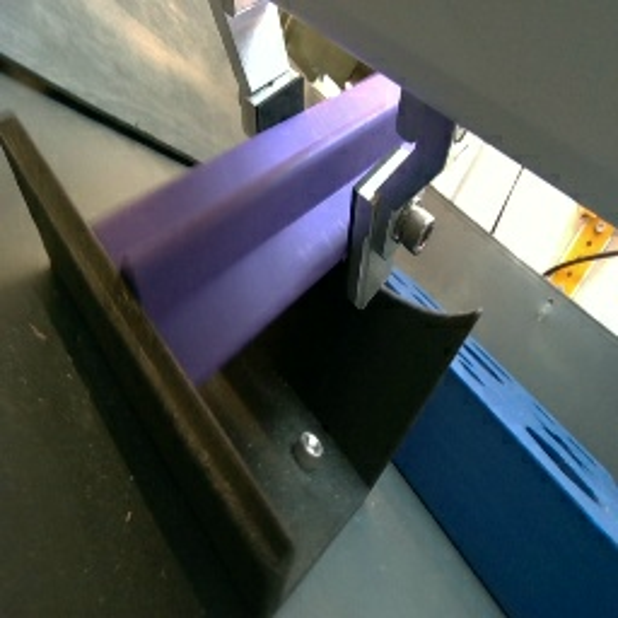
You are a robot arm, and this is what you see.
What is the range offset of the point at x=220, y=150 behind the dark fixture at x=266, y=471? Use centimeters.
29.1 cm

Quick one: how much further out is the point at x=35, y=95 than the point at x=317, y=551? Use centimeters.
13.3 cm

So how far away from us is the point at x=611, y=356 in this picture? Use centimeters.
46.6 cm

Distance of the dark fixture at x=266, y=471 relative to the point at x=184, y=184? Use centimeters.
7.1 cm

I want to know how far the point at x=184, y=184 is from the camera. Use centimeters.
10.3 cm

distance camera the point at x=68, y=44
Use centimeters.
27.1 cm

